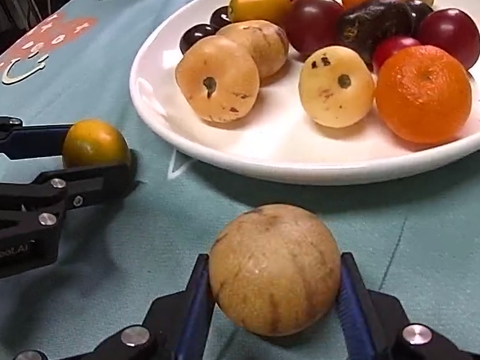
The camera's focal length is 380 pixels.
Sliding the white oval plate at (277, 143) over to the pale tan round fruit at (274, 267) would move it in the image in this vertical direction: down.
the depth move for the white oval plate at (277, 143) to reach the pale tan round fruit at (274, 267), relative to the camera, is closer
